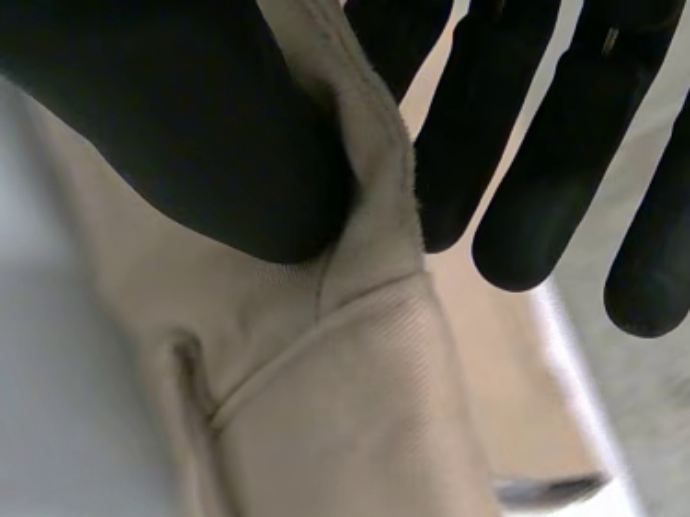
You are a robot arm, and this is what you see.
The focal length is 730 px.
Work out how far the spot at pixel (606, 192) is from the camera's viewpoint.
approximately 584mm

What's the distance between the spot at pixel (606, 192) and the spot at pixel (609, 183)?
approximately 8mm

What's the camera depth reading for the spot at pixel (549, 321)?
approximately 567mm

Could you estimate how far the spot at pixel (609, 183) is from the camera?
approximately 583mm

Give me the range from the camera to the spot at pixel (654, 464).
approximately 535mm

